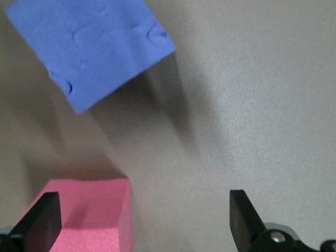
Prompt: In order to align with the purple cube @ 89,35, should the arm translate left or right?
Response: Left

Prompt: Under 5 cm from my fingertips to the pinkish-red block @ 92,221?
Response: Yes

